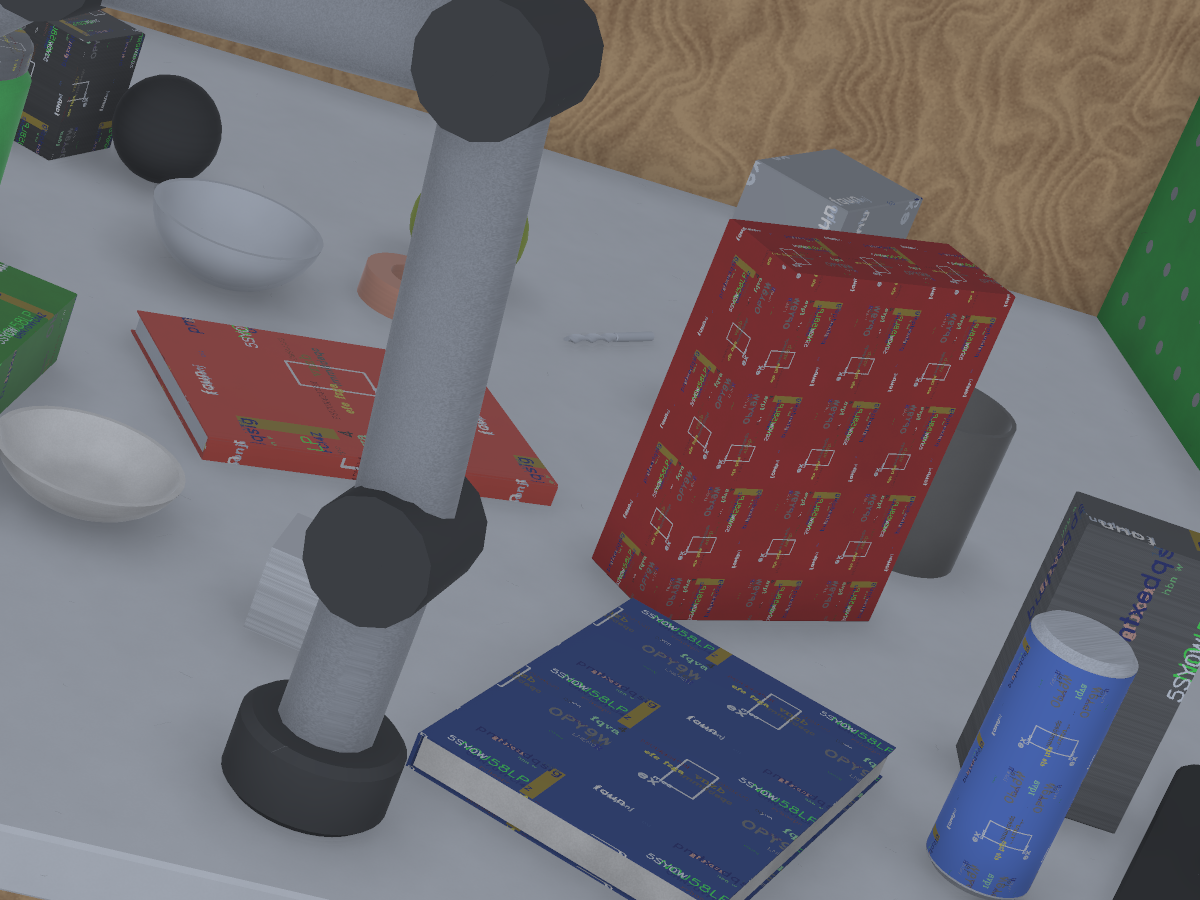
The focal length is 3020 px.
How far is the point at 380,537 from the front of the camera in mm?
1206

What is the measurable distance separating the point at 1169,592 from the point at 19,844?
0.59 m

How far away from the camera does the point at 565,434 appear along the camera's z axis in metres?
1.73

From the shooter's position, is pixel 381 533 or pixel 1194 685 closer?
pixel 381 533

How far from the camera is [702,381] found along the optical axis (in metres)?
1.53

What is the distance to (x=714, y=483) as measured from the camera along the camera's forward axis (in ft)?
5.01

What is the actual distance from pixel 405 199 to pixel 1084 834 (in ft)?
2.29

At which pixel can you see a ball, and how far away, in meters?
(166, 128), 1.811 meters

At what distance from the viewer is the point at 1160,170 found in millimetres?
2254

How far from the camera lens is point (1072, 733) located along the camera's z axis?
1377 mm

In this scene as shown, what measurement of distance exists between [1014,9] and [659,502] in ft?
2.52

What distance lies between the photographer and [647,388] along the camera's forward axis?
1841 mm

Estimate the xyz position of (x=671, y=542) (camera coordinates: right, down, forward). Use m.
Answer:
(0.037, 0.047, 1.544)

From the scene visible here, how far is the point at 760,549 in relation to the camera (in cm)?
157.1

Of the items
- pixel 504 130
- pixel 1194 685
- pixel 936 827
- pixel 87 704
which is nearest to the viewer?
pixel 504 130

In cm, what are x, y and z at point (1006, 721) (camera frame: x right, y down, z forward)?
(18.7, 12.5, 138.8)

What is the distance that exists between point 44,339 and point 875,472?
43.5 centimetres

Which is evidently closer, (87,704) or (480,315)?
(480,315)
